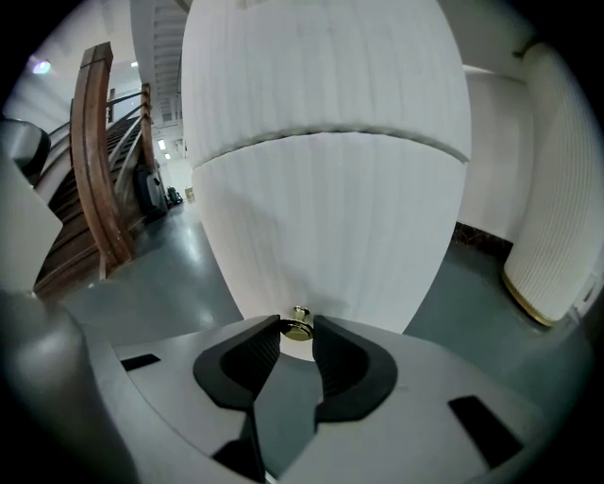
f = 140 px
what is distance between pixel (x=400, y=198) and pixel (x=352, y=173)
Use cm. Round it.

3 cm

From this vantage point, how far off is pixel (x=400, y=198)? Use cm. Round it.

6 cm

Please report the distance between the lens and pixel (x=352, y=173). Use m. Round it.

0.06 m

